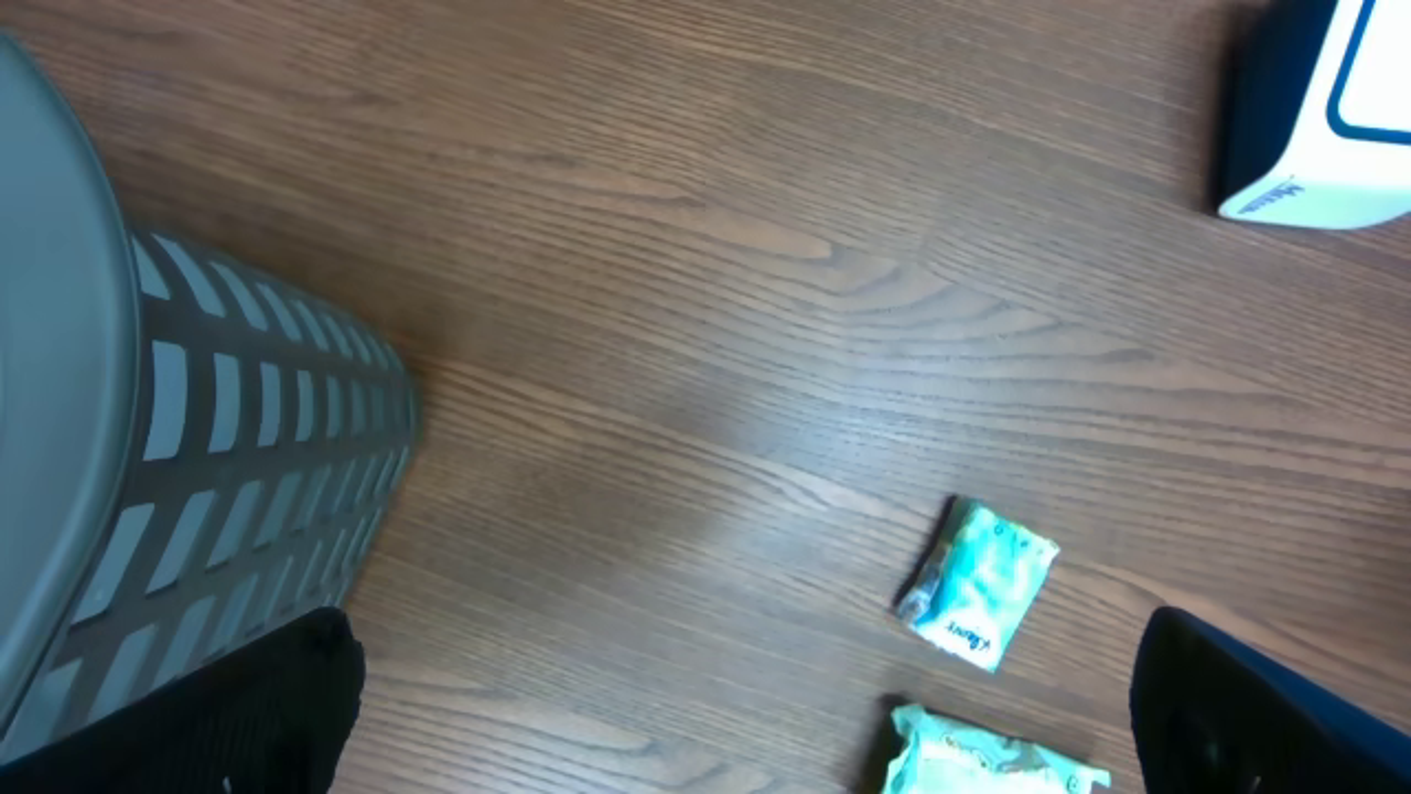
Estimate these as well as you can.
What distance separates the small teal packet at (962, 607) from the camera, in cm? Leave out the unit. 35.5
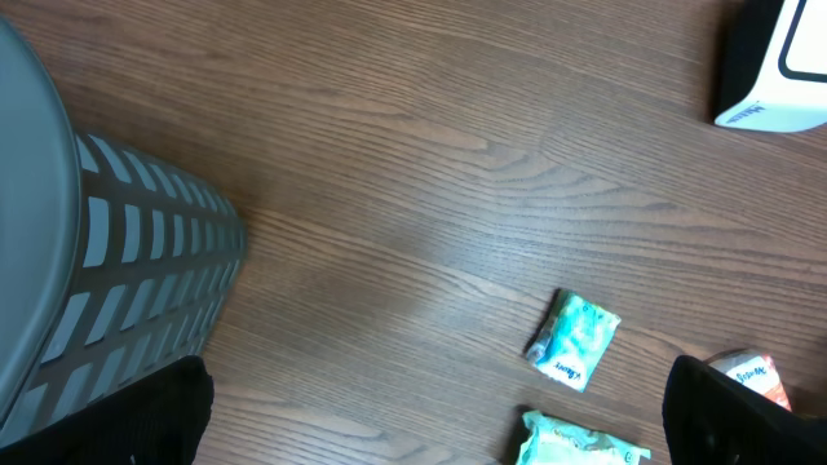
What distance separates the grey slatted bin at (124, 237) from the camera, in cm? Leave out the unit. 17.4
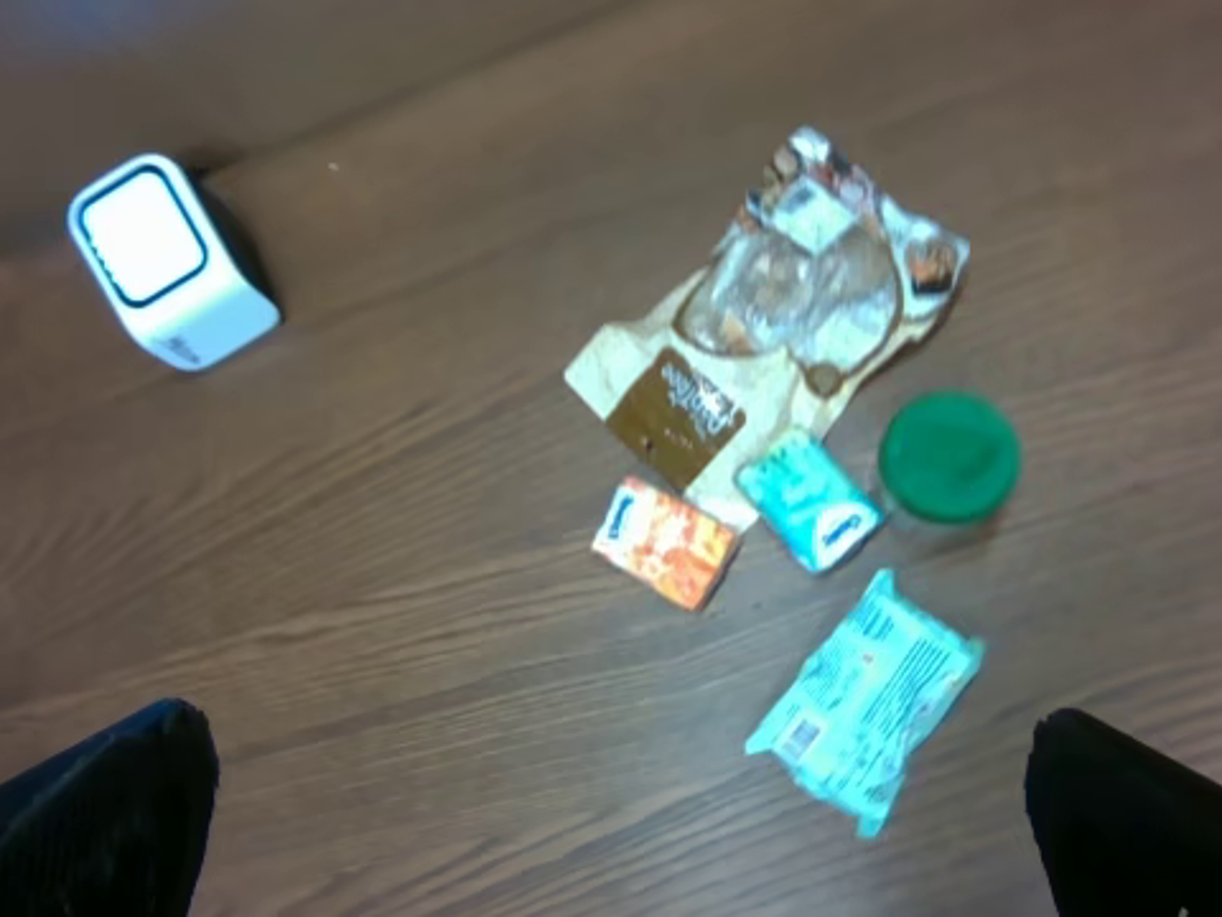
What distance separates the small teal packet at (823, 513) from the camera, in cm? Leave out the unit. 46.3
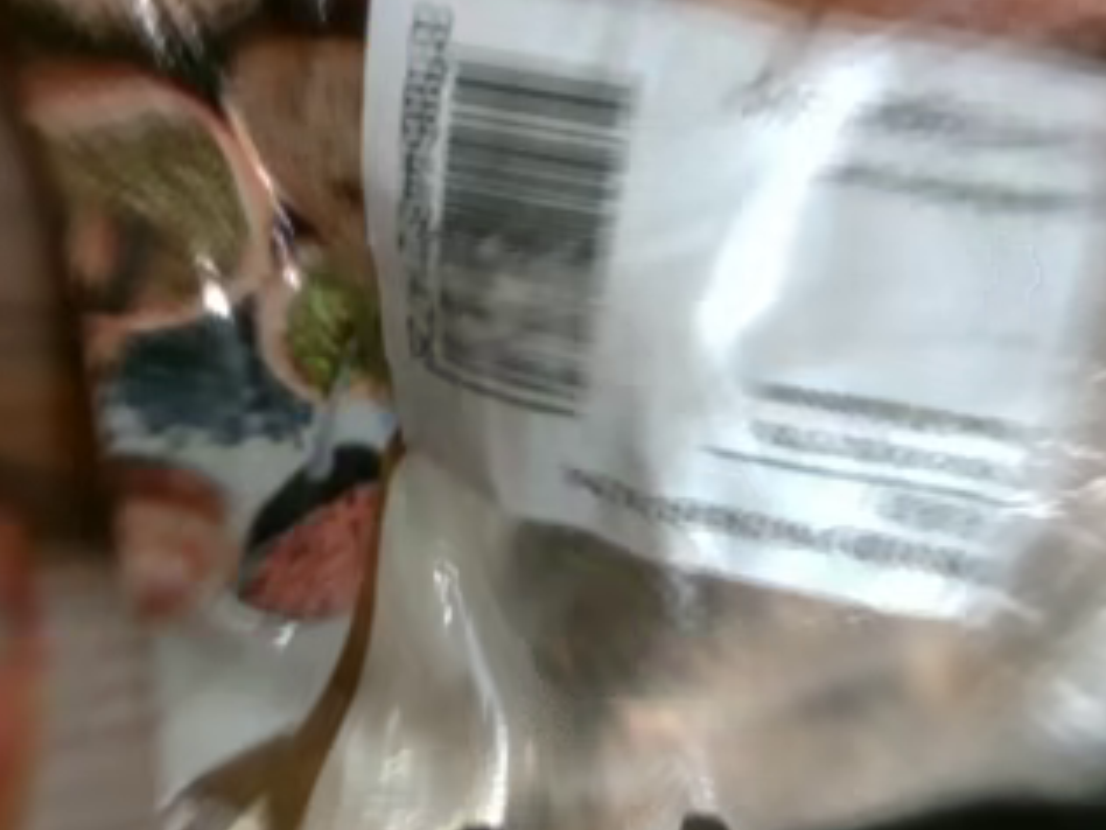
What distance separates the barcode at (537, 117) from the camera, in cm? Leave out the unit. 9.3
